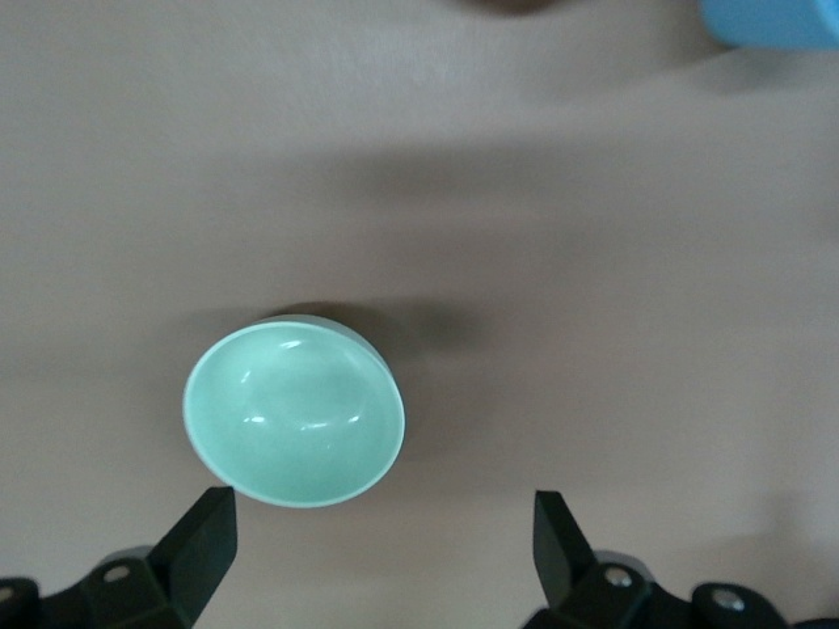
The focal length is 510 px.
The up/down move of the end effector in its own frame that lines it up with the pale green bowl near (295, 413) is 1.2 in down.
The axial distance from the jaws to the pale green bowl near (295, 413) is 7.5 in.
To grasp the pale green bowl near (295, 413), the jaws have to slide left.
